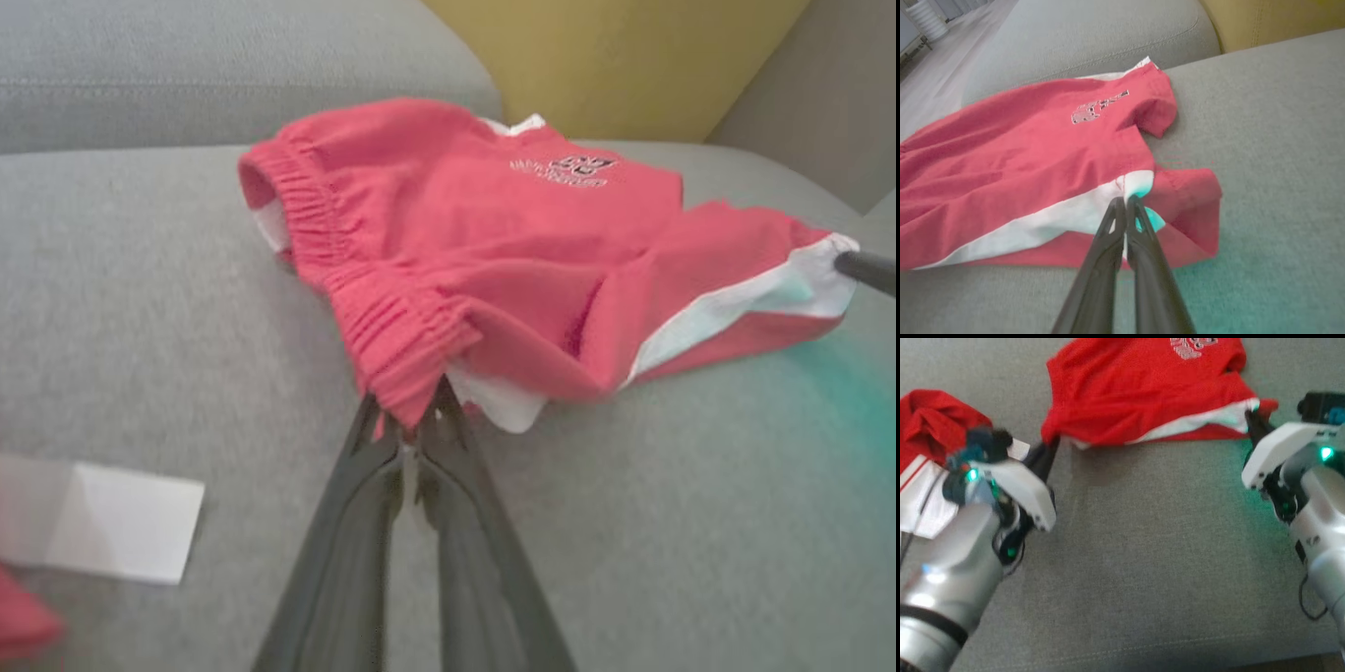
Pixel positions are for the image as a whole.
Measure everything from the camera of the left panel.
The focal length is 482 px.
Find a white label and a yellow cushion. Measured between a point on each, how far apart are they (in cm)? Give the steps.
White label: at (72, 519), depth ≈ 11.7 cm
Yellow cushion: at (613, 42), depth ≈ 49.1 cm
Gap across the image ≈ 46.3 cm
Depth gap = 49.1 - 11.7 = 37.4 cm
Distance = sqrt(gap across the image^2 + depth gap^2) = sqrt(46.3^2 + 37.4^2) = 59.5 cm
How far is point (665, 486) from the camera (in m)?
0.172
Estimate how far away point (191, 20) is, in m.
0.381
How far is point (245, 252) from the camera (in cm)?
19.4
